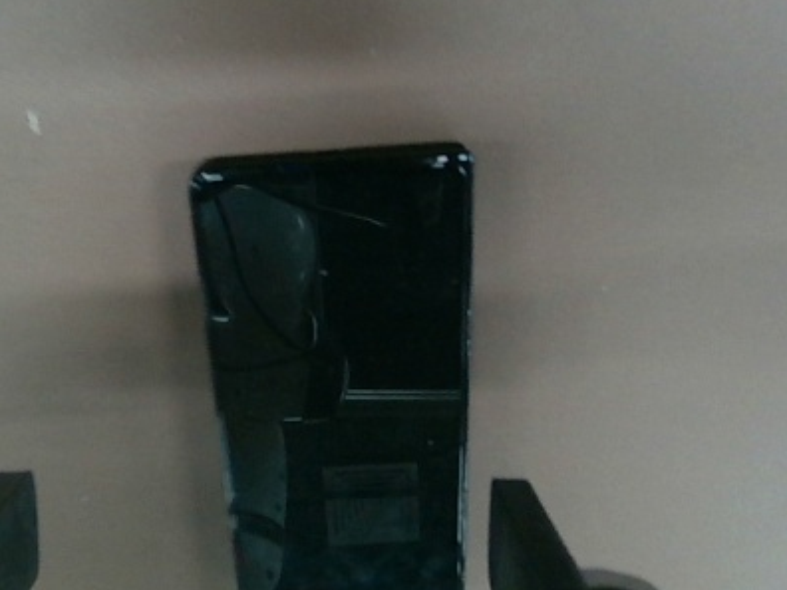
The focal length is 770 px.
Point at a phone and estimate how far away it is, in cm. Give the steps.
Position in the image: (336, 251)
Opposite edges: (216, 397), (468, 381)
Apparent size = √((468 − 216)² + (397 − 381)²) = 253 px
Real size ≈ 6.9 cm
Distance from the camera = focal length × real size ÷ apparent size = 770 × 6.9 ÷ 253 = 21.0 cm
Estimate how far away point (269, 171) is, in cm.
18.9
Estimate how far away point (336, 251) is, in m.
0.196
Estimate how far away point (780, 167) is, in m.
0.208
